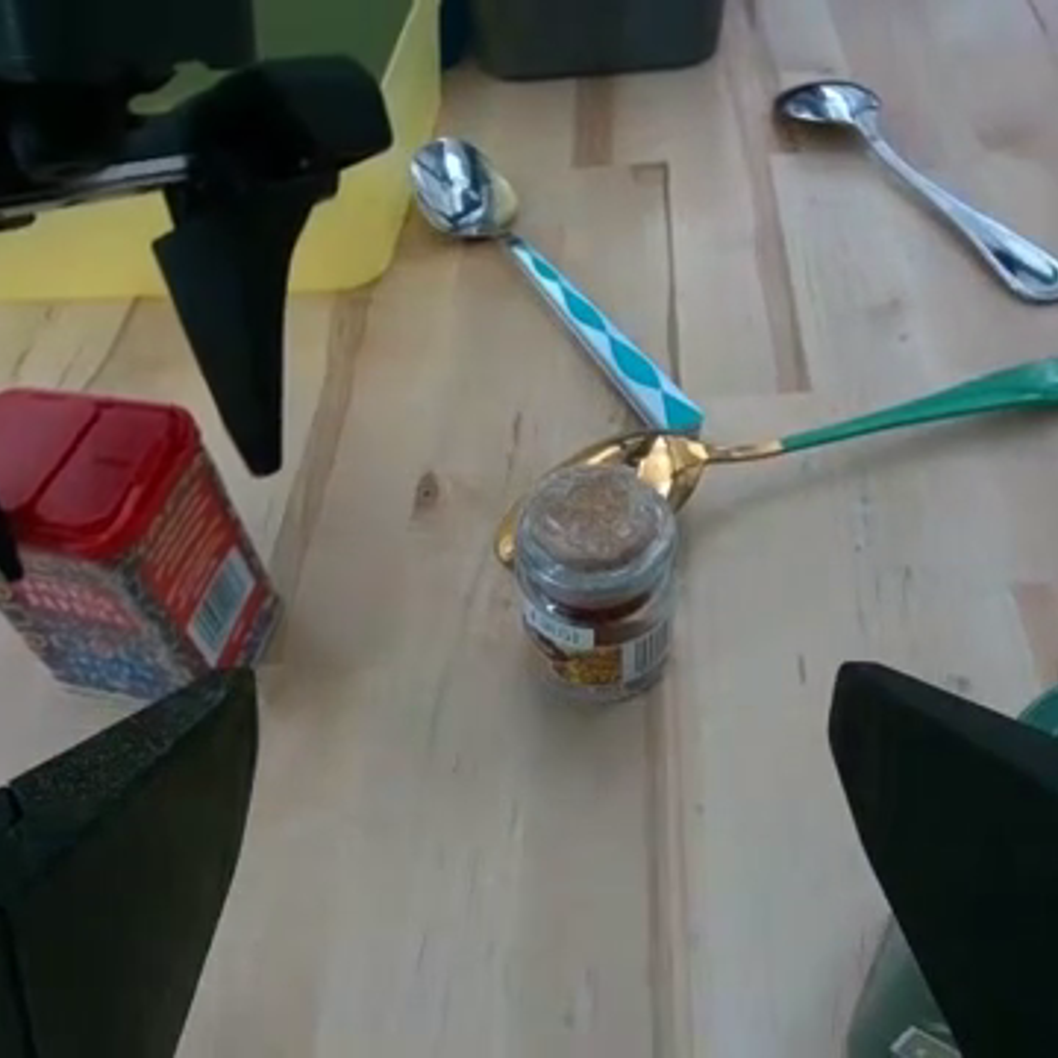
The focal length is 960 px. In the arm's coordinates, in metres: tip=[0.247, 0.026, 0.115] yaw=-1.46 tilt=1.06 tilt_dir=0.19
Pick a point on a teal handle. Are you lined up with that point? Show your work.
Teal handle: pixel (803, 442)
Spot straight below the gripper: (596, 1008)
Error right in the image ~ 0.078 m
Error up in the image ~ 0.156 m
Image right, in the arm's axes = (cos(yaw), sin(yaw)) = (cos(-1.46), sin(-1.46)) = (0.111, -0.994)
Image up, in the arm's axes = (-sin(yaw), cos(yaw)) = (0.994, 0.111)
Move = error right * image right + error up * image up = 0.078 * (0.111, -0.994) + 0.156 * (0.994, 0.111) = (0.164, -0.060) m
New position = tip + move = (0.247, 0.026) + (0.164, -0.060) = (0.411, -0.034) m
Length of the move = sqrt(0.164**2 + (-0.060)**2) = 0.175 m
Lined up (within 0.02 m)? 0.175 >= 0.02, so no
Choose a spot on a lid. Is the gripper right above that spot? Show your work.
Lid: pixel (83, 471)
Spot straight below the gripper: (596, 1008)
Error right in the image ~ -0.108 m
Error up in the image ~ 0.102 m
Image right, in the arm's axes = (cos(yaw), sin(yaw)) = (cos(-1.46), sin(-1.46)) = (0.111, -0.994)
Image up, in the arm's axes = (-sin(yaw), cos(yaw)) = (0.994, 0.111)
Move = error right * image right + error up * image up = -0.108 * (0.111, -0.994) + 0.102 * (0.994, 0.111) = (0.089, 0.119) m
New position = tip + move = (0.247, 0.026) + (0.089, 0.119) = (0.336, 0.145) m
Length of the move = sqrt(0.089**2 + 0.119**2) = 0.149 m
Lined up (within 0.02 m)? 0.149 >= 0.02, so no
